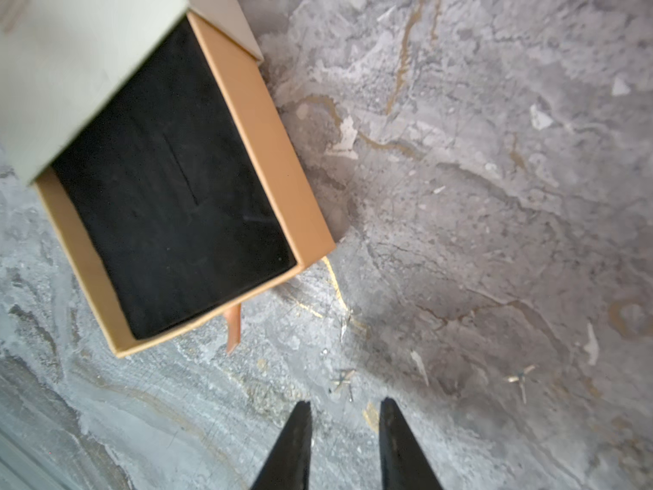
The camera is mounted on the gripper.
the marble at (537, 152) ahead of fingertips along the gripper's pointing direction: 0.03m
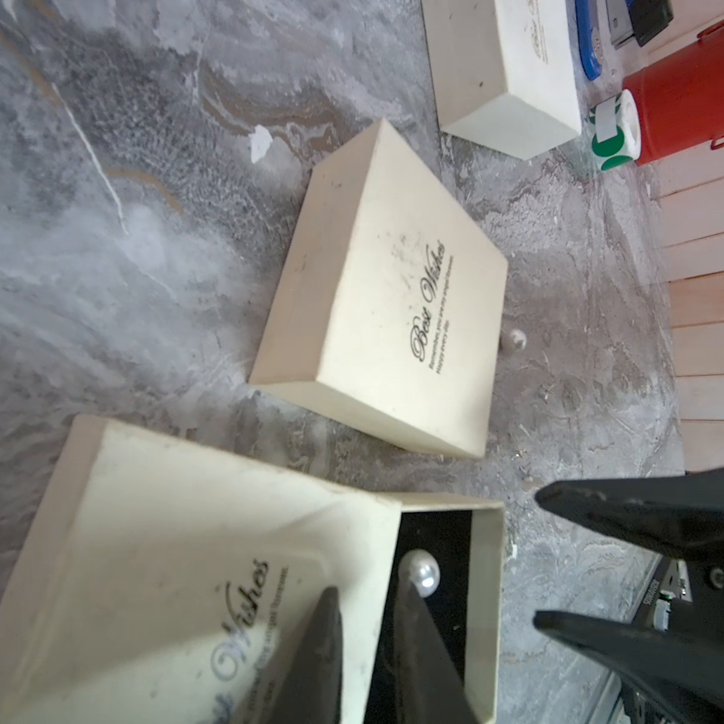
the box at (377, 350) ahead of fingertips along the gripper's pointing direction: 0.04m
